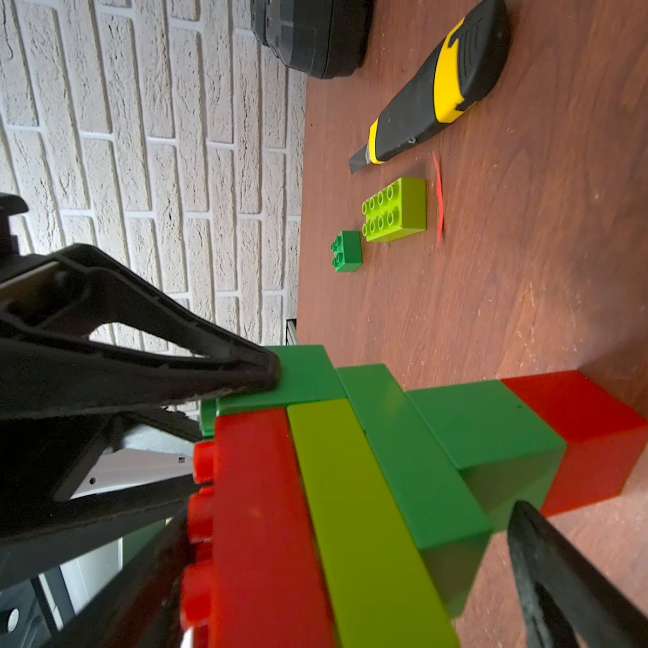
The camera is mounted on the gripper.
If the camera fired its flash, would the oblong lime green brick seen at <388, 611> catch more of that light than the red studded plastic brick seen at <604, 430>?

yes

To pass between the green square brick seen at <503, 449> and the red studded plastic brick seen at <604, 430> without going around either, which side of the red studded plastic brick seen at <604, 430> should the fingers skim past, left or right?

left

If I drag the red studded plastic brick seen at <604, 430> straight toward the oblong lime green brick seen at <388, 611>, which way does it move in the image, left or right?

left

If something struck the green square brick seen at <503, 449> on its left as seen in the photo, would the green square brick seen at <503, 449> move toward the edge or the middle of the frame?

the edge

